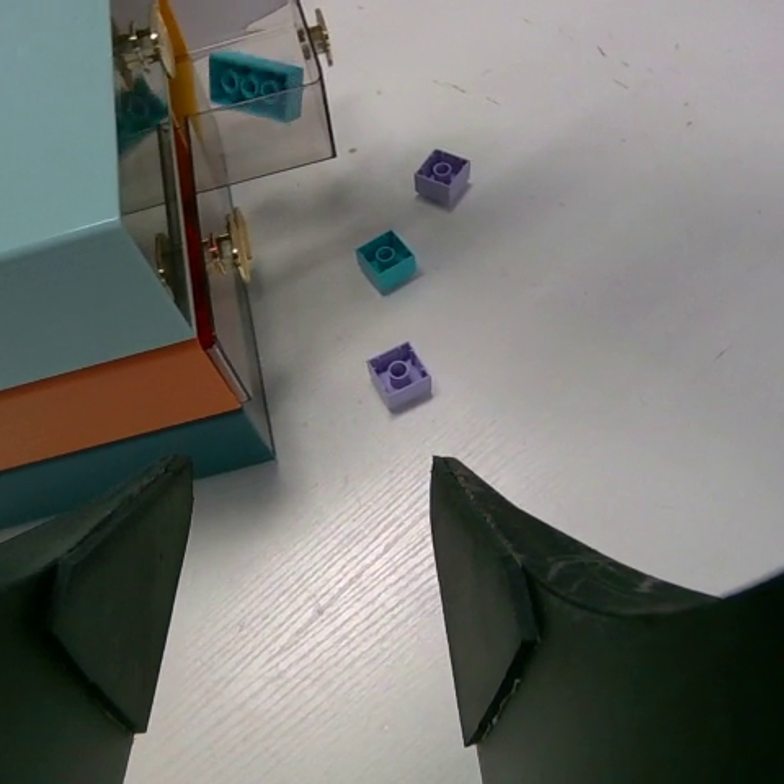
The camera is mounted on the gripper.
The darker purple lego at (443, 178) lies ahead of the gripper tips, along the gripper axis, by 36.3cm.
The lateral correction needed for the darker purple lego at (443, 178) is to the right.
Laterally, the teal lego at (387, 260) lies away from the gripper tips by 4.4cm right.
The approach-axis offset between the TCP and the teal lego at (387, 260) is 28.8cm.
